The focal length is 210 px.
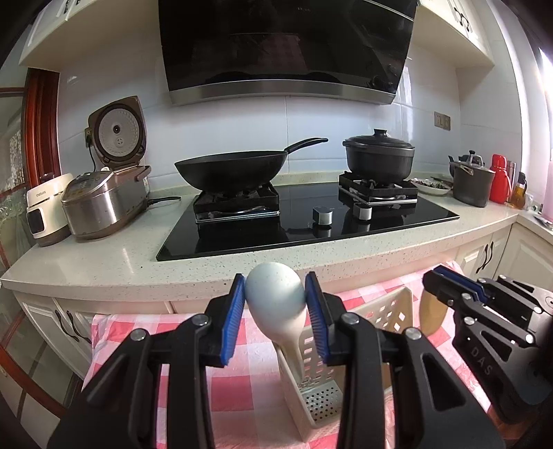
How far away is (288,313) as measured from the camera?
0.363 feet

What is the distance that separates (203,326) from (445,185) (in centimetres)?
106.4

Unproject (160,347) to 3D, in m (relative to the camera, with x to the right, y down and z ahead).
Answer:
(-0.045, 0.047, 0.065)

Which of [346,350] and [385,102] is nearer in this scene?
[346,350]

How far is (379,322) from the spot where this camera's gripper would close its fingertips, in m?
0.14

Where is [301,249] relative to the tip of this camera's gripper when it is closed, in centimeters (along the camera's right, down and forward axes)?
(4.7, 0.6, 25.7)

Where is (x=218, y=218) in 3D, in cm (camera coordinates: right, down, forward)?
(-14.0, -2.1, 51.1)

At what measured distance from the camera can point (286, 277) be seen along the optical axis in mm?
116

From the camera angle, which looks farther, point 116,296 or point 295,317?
point 116,296

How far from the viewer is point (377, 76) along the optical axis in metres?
0.62

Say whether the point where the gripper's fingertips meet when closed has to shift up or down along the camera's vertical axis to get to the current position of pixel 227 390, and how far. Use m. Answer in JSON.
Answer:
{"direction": "down", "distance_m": 0.189}

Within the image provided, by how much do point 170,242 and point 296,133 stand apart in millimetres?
660

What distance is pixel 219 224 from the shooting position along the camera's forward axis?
0.50 meters

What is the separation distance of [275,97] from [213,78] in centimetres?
27.3

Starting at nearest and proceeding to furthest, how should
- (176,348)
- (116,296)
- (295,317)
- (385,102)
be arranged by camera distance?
(176,348) < (295,317) < (116,296) < (385,102)

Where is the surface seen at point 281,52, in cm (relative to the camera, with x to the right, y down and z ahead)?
(1.9, -58.6, 53.8)

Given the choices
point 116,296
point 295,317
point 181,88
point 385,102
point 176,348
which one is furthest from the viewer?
point 385,102

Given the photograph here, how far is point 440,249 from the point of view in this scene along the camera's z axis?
1.277 ft

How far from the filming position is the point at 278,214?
534 mm

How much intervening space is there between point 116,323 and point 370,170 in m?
0.75

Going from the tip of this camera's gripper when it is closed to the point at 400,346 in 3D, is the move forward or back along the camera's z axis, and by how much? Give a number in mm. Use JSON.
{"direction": "back", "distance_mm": 66}

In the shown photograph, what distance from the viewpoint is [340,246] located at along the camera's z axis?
15.34 inches

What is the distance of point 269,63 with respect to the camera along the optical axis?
1.860 feet

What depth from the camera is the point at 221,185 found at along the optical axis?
489 mm

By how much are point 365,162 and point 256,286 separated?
57.4 centimetres

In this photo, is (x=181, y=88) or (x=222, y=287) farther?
(x=181, y=88)

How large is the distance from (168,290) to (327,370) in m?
0.27
